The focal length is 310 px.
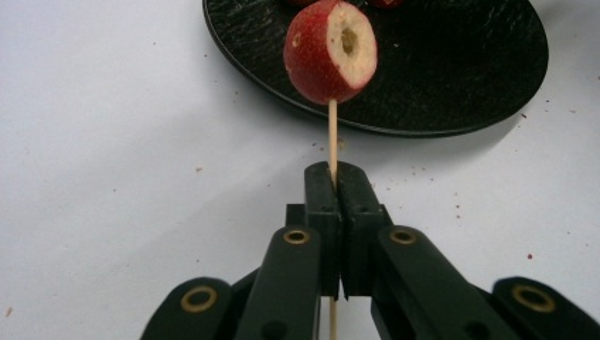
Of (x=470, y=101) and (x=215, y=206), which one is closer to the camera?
(x=215, y=206)

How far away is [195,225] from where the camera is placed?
0.132 m

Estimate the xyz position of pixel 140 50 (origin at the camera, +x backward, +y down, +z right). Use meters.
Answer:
(-0.180, -0.071, -0.094)

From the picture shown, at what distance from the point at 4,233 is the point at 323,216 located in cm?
13.5

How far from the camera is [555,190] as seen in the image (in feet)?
0.515

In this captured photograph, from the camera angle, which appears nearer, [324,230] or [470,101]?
[324,230]

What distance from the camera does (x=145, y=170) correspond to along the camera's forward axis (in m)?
0.143

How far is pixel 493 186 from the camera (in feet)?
0.509

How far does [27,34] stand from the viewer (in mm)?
178

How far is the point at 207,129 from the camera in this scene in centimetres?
15.7

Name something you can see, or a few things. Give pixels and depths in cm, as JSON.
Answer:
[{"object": "thin wooden skewer", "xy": [333, 139], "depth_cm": 9.9}]

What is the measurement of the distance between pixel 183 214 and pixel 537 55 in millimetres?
211

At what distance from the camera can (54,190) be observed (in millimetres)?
134

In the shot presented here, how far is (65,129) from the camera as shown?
0.492ft

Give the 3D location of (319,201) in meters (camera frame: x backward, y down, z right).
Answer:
(-0.083, 0.009, 0.005)

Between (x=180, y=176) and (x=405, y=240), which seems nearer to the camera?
(x=405, y=240)

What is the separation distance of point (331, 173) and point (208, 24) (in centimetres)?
11.5

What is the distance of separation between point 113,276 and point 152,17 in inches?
6.27
